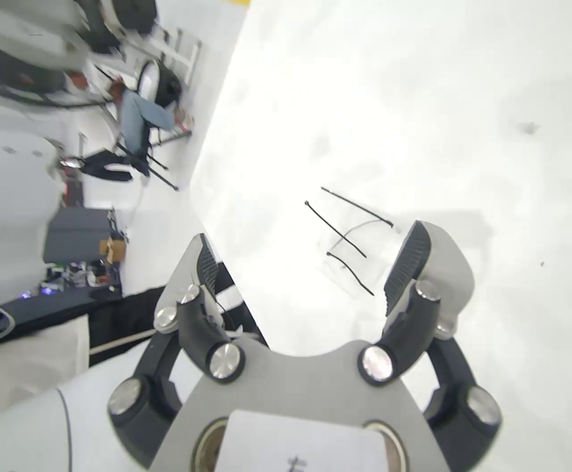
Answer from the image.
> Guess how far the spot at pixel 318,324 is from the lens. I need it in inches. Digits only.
10.7
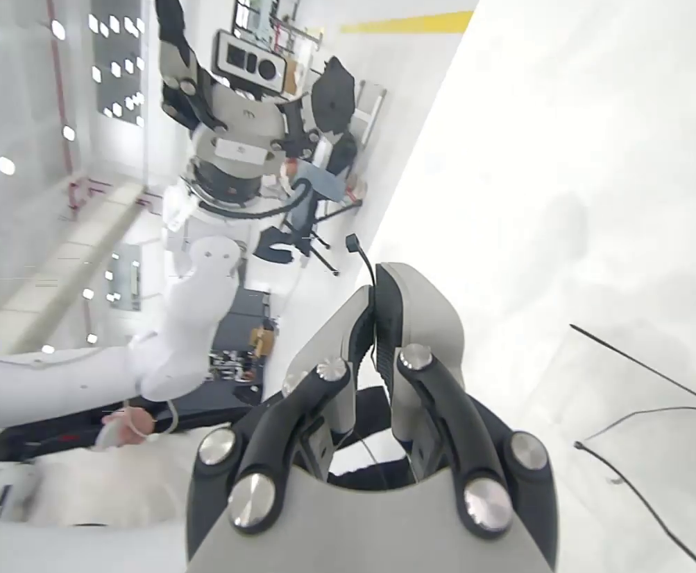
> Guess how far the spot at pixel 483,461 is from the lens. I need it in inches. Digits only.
2.4
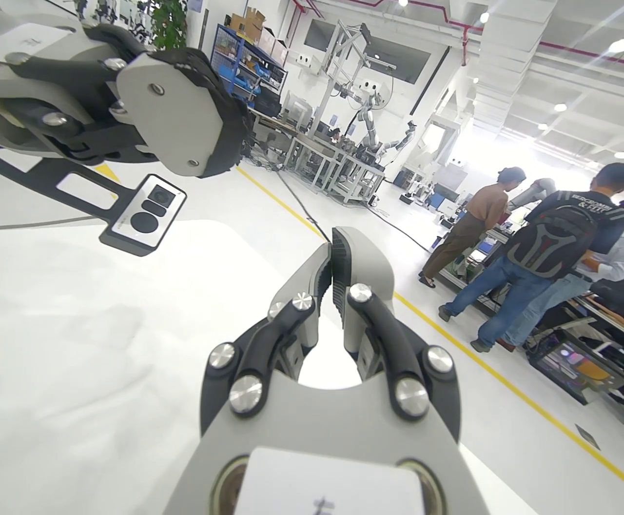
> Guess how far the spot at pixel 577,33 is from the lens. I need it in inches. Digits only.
118.0
